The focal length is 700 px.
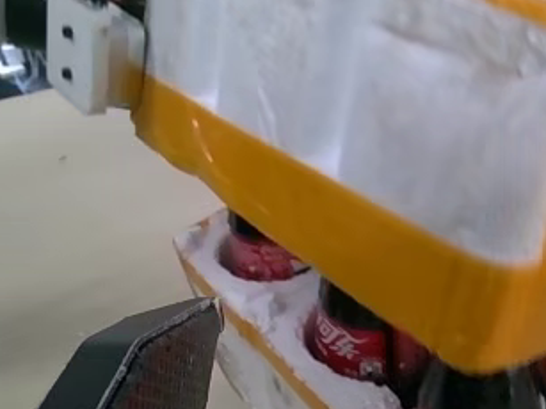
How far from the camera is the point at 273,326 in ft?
1.09

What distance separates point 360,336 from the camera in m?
0.30

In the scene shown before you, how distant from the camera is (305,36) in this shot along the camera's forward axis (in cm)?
20.7

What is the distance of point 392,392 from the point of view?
294 millimetres

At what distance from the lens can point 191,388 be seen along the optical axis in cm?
9.0

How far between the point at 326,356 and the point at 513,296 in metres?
0.18

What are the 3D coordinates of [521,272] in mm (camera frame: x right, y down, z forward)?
(55, 15, 148)

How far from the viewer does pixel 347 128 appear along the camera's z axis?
19.3cm

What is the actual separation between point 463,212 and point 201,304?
77 millimetres

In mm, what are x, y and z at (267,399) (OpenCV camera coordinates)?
(-3, 102, 364)

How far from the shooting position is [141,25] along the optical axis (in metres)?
0.31

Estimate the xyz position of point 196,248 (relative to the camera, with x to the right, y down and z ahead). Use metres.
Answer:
(-0.041, 0.024, 0.390)

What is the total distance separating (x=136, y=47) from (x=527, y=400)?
0.21 m

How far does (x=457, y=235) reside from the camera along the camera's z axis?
0.16 meters

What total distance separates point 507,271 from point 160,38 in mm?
189

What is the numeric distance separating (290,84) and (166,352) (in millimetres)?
143

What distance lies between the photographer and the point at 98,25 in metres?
0.30
